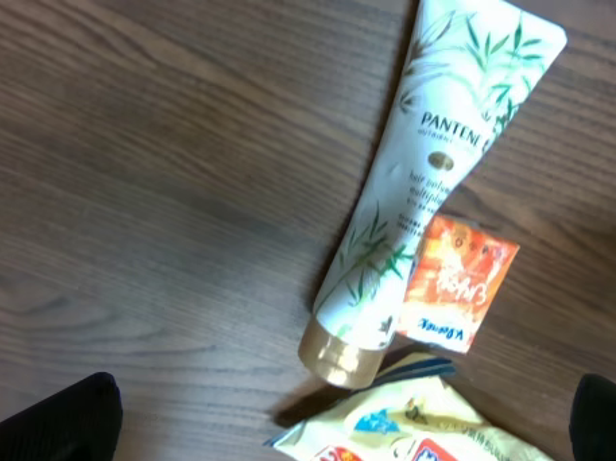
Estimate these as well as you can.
**I need to line up with the snack bag seen at (x=464, y=256). How far sideways in mm?**
70 mm right

**In the left-right direction, how far is the Pantene tube from the fingers in mm?**
70 mm right

**What depth does the camera see the Pantene tube at in mm?**
205 mm

**Looking through the wrist camera, do I go up or down to face the Pantene tube head-on?**
Up

**Tell me how far into the scene the snack bag seen at (x=464, y=256) sits, measured from the camera. Use mm.**
242 mm

